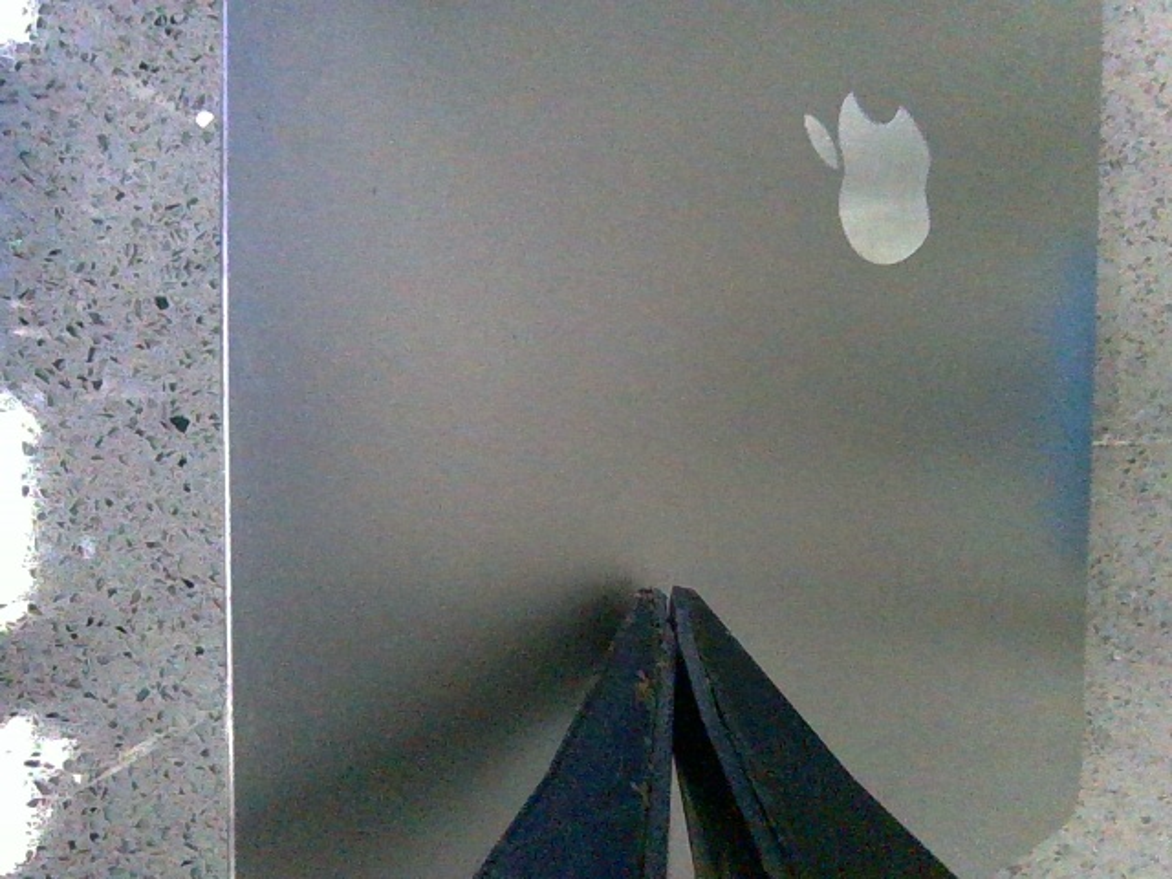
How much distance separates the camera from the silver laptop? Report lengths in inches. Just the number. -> 3.8
